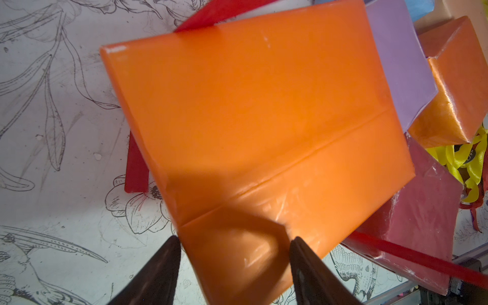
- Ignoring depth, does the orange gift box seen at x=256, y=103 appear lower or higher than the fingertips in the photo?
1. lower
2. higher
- 2
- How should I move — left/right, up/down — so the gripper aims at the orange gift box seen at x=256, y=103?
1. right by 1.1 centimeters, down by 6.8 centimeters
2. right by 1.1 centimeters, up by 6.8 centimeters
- 2
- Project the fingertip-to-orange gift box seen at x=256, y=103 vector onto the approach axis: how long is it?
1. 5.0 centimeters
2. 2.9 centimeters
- 2
